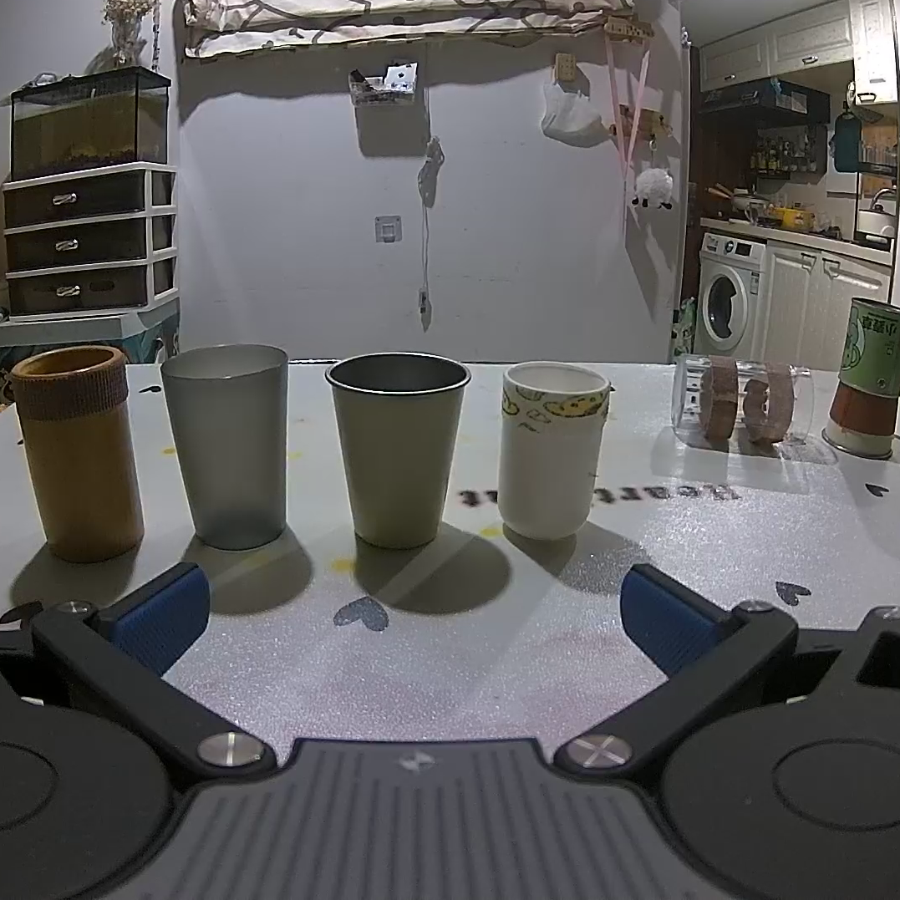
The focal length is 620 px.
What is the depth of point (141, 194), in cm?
103.3
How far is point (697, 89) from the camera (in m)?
3.002
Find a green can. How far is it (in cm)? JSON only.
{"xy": [877, 343], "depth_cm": 46.2}
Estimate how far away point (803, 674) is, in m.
0.078
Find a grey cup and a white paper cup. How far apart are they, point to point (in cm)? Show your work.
Grey cup: pixel (399, 404), depth: about 32.8 cm
White paper cup: pixel (552, 407), depth: about 34.2 cm
Gap in the image plane: about 8.5 cm
Depth gap = 34.2 - 32.8 = 1.4 cm
Distance = sqrt(gap in the image plane^2 + depth gap^2) = sqrt(8.5^2 + 1.4^2) = 8.6 cm
